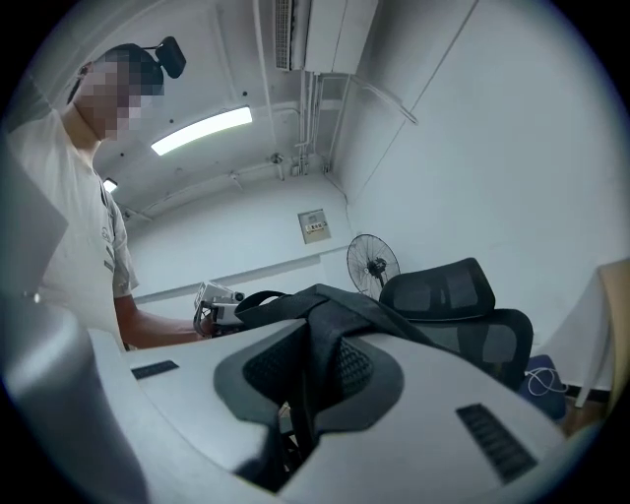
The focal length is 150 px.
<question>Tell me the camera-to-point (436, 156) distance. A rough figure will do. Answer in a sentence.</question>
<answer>Measured from the camera, point (436, 156) is 0.8 m away.</answer>
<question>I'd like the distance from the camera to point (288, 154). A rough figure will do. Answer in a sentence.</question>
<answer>Point (288, 154) lies at roughly 2.2 m from the camera.</answer>
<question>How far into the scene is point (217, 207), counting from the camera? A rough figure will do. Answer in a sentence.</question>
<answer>The distance from the camera to point (217, 207) is 2.4 m.</answer>
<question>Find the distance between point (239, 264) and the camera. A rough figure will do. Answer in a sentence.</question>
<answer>Point (239, 264) has a depth from the camera of 2.3 m.</answer>
